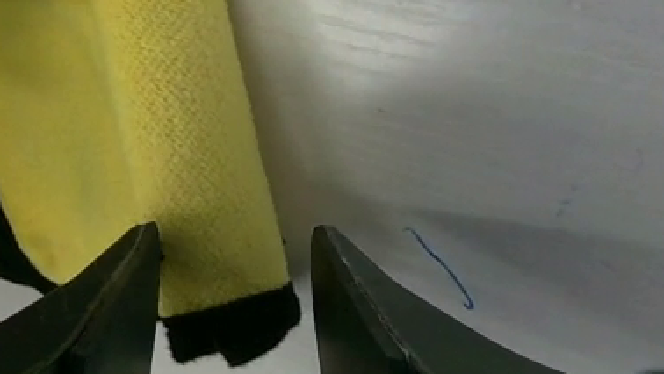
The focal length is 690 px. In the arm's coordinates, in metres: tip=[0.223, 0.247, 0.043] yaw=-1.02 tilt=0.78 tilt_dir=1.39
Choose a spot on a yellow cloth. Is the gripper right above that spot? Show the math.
Yellow cloth: pixel (83, 58)
Spot straight below the gripper: (315, 187)
Gap right in the picture ≈ -0.063 m
Gap up in the picture ≈ 0.028 m
Picture right, in the arm's axes = (cos(yaw), sin(yaw)) = (cos(-1.02), sin(-1.02)) = (0.523, -0.852)
Picture up, in the arm's axes = (-sin(yaw), cos(yaw)) = (0.852, 0.523)
Move = gap right * picture right + gap up * picture up = -0.063 * (0.523, -0.852) + 0.028 * (0.852, 0.523) = (-0.009, 0.068) m
Goal = tip + move = (0.223, 0.247) + (-0.009, 0.068) = (0.214, 0.315) m
Distance to move = sqrt((-0.009)^2 + 0.068^2) = 0.069 m
Lined up (within 0.02 m)? 0.069 >= 0.02, so no
